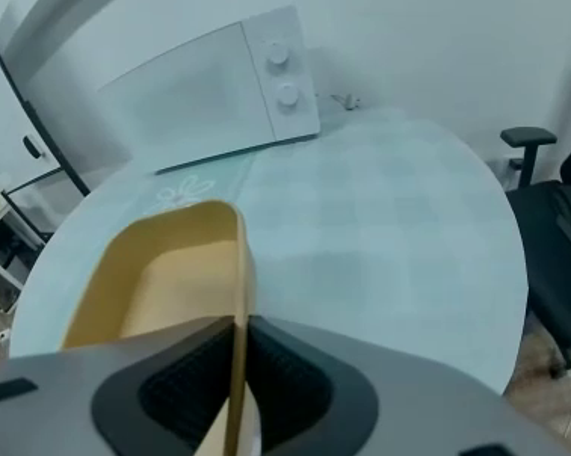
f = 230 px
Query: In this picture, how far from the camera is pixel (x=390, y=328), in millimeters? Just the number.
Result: 194
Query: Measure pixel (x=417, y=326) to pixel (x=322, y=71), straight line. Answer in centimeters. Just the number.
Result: 72.3
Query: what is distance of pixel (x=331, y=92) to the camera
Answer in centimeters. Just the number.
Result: 67.4
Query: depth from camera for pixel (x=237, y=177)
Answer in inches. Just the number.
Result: 16.7
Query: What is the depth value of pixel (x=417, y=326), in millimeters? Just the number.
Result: 189
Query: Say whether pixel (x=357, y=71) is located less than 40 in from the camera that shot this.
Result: Yes
